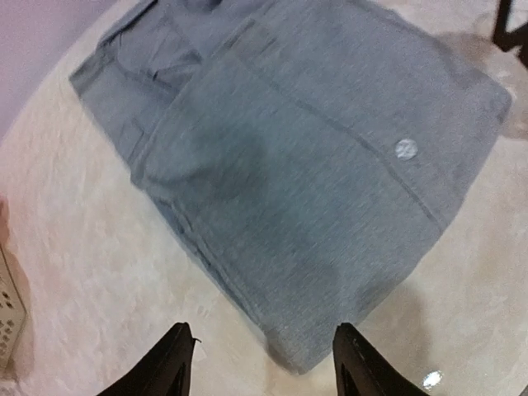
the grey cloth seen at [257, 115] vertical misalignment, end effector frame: 2.2 inches up.
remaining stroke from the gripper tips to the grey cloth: 5.2 inches.
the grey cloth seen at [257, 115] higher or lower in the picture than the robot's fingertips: Higher.
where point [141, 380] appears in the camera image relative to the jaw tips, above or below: Below.
